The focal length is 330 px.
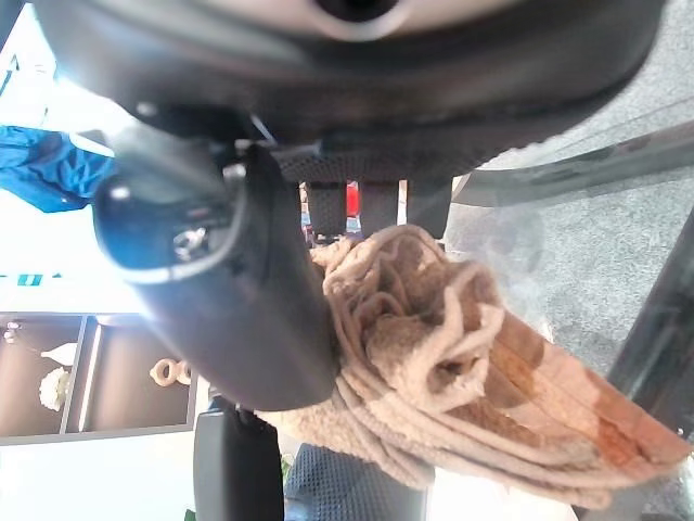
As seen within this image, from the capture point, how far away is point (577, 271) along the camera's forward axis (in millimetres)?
620

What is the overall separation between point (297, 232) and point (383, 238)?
0.101 ft

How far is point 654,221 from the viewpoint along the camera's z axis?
1.659ft

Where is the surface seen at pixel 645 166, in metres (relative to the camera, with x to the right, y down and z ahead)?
(0.477, -0.172, 0.511)

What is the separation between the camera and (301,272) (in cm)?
7.6

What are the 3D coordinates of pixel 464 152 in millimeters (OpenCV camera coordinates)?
(24, -24, 64)

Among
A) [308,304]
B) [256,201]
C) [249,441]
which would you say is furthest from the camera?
[249,441]

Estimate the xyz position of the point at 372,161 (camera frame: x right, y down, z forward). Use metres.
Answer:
(0.005, -0.023, 0.067)

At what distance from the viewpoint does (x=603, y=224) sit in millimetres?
578

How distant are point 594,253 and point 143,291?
0.726 meters

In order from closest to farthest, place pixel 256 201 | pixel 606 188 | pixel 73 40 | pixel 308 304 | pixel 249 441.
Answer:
pixel 73 40 < pixel 256 201 < pixel 308 304 < pixel 249 441 < pixel 606 188

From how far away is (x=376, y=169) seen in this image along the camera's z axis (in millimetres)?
71

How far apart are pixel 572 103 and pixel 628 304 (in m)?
0.650

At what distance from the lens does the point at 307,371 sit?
0.274 ft

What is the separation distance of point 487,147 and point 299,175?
0.127 feet

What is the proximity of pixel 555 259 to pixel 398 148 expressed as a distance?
730mm

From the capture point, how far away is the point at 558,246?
65.7 cm

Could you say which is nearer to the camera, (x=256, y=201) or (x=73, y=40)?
(x=73, y=40)

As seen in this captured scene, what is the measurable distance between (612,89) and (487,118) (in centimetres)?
2.0

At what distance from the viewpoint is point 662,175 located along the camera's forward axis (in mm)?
498

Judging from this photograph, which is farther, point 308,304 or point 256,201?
point 308,304

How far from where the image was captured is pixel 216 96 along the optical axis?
0.158ft

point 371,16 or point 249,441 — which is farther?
point 249,441
